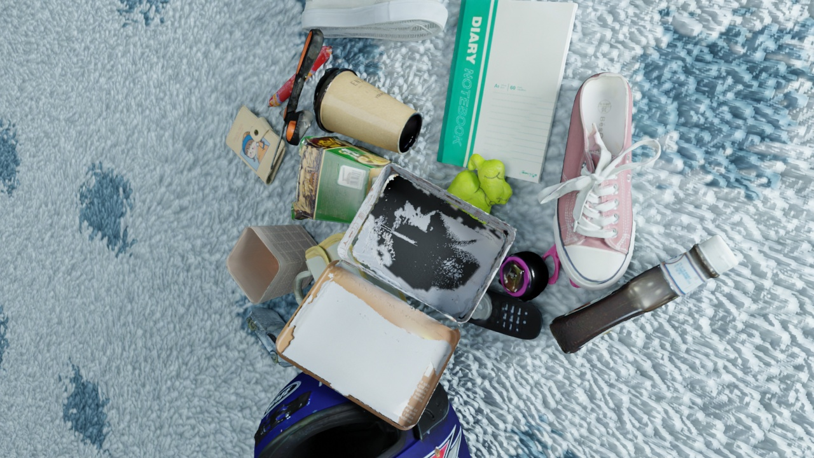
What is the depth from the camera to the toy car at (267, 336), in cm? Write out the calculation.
Opposite edges: (250, 310), (292, 365)
Physical size parallel to the image plane ≈ 11.2 cm
Size in pixels = √((292 - 250)² + (365 - 310)²) = 69 px
Focal length ≈ 580 px
Distance = focal length · physical size / size in pixels = 580 · 11.2 / 69 = 94.1 cm
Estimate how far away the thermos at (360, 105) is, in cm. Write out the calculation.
Opposite edges: (314, 93), (422, 125)
Physical size parallel to the image plane ≈ 15.2 cm
Size in pixels = √((422 - 314)² + (125 - 93)²) = 113 px
Distance = focal length · physical size / size in pixels = 580 · 15.2 / 113 = 78.0 cm
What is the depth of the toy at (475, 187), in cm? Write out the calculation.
Opposite edges: (457, 173), (508, 200)
Physical size parallel to the image plane ≈ 7.2 cm
Size in pixels = √((508 - 457)² + (200 - 173)²) = 58 px
Distance = focal length · physical size / size in pixels = 580 · 7.2 / 58 = 72.0 cm
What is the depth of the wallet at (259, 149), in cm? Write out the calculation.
Opposite edges: (234, 120), (279, 166)
Physical size parallel to the image plane ≈ 10.5 cm
Size in pixels = √((279 - 234)² + (166 - 120)²) = 64 px
Distance = focal length · physical size / size in pixels = 580 · 10.5 / 64 = 95.2 cm
